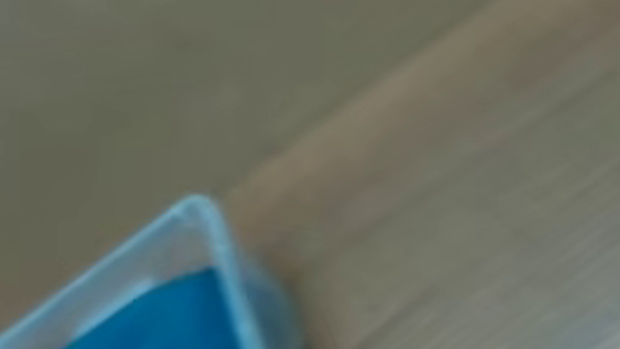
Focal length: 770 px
Depth comparison of point (x=545, y=138) and point (x=357, y=79): the farther is point (x=357, y=79).
For point (x=262, y=176) versus point (x=34, y=39), the deeper object is point (x=262, y=176).
From the look of it, point (x=336, y=122) is 0.819 metres from the camera.
The camera depth at point (x=5, y=302) is 0.879 metres.
Point (x=262, y=176) lies at a distance from point (x=559, y=162) of about 0.328 metres.
Point (x=559, y=162) appears at a camera distance of 0.635 metres.
